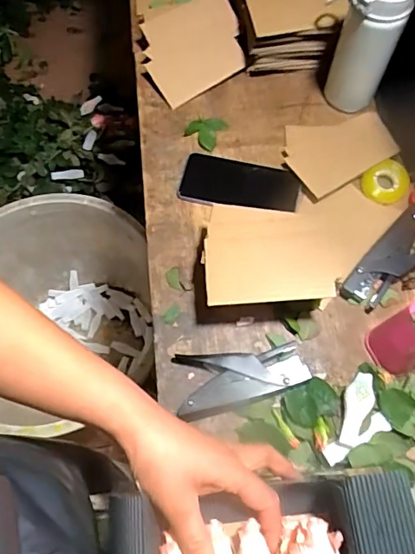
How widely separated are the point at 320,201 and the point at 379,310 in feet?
0.534

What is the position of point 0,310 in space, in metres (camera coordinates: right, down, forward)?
(-0.151, 0.025, 0.355)

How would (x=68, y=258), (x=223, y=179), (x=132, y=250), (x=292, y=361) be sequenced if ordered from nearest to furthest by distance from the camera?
(x=292, y=361) → (x=223, y=179) → (x=132, y=250) → (x=68, y=258)

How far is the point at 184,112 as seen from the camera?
699 mm

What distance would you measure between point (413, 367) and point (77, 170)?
3.649 ft

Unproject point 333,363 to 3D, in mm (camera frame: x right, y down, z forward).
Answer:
(147, 101, 566)

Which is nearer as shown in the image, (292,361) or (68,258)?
(292,361)

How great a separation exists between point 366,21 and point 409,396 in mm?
438

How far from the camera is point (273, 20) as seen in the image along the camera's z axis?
0.702 metres

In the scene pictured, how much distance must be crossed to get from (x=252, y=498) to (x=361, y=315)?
0.940 feet

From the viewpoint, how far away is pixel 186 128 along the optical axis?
27.22 inches

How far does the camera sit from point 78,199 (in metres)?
1.139

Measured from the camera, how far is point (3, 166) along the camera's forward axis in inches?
53.86

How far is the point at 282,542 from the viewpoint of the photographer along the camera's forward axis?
0.377 metres

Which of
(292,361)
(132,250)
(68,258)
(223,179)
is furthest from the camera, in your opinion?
(68,258)

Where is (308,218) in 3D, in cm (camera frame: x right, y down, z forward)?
(11.5, -6.8, 55.4)

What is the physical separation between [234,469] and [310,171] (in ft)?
1.373

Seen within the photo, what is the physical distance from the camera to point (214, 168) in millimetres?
660

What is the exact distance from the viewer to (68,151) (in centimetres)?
135.4

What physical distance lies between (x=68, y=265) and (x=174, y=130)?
0.794m

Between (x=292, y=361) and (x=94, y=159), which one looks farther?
(x=94, y=159)

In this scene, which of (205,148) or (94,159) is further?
(94,159)

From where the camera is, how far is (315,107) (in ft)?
2.326
